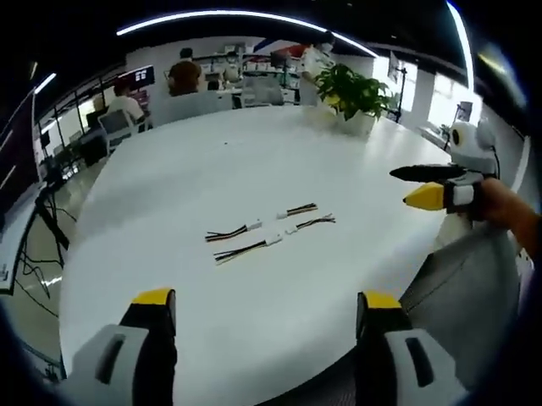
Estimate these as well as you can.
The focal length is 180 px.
Which of the point at [223, 283] and the point at [373, 306] is at the front, depth-wise?

The point at [373, 306]

How far does the camera sit from the tabletop @ [169, 178]? Round it.

Roughly 0.39 m

I'd like the distance from the camera to the point at [267, 215]. Round it.

Roughly 0.31 m

What's the depth of the point at [283, 78] in this frame? Round it.

Roughly 3.91 m

How far away does the point at [262, 79] sit from the point where this was shot? Round it.

Roughly 2.31 m

